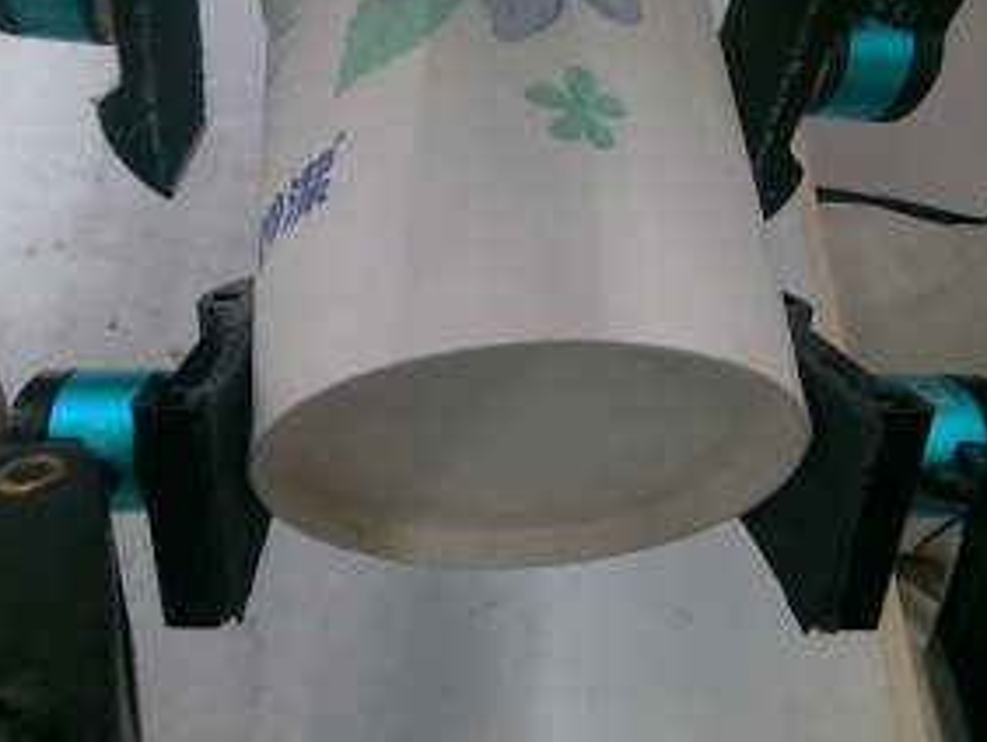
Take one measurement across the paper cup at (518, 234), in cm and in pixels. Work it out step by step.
Physical size ≈ 4.4 cm
Endpoints: (260, 234), (761, 234)
Size in the image = 761 − 260 = 501 px
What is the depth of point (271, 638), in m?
0.164
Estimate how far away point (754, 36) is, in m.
0.109
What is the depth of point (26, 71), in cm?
21.4
